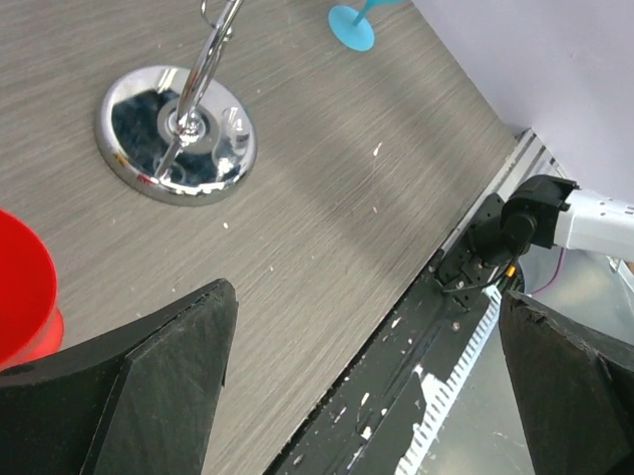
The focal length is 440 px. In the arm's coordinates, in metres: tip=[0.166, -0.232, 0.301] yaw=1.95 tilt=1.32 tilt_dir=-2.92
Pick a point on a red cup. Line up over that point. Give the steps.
Red cup: pixel (7, 318)
Spot straight below the gripper: (194, 372)
Error right in the image ≈ -0.129 m
Error up in the image ≈ 0.020 m
Image right, in the arm's axes = (cos(yaw), sin(yaw)) = (cos(1.95), sin(1.95)) = (-0.370, 0.929)
Image up, in the arm's axes = (-sin(yaw), cos(yaw)) = (-0.929, -0.370)
Move = error right * image right + error up * image up = -0.129 * (-0.370, 0.929) + 0.020 * (-0.929, -0.370) = (0.029, -0.127) m
Goal = tip + move = (0.166, -0.232) + (0.029, -0.127) = (0.195, -0.359) m
Length of the move = sqrt(0.029^2 + (-0.127)^2) = 0.130 m
Lined up before the move (within 0.02 m)? 0.130 >= 0.02, so no
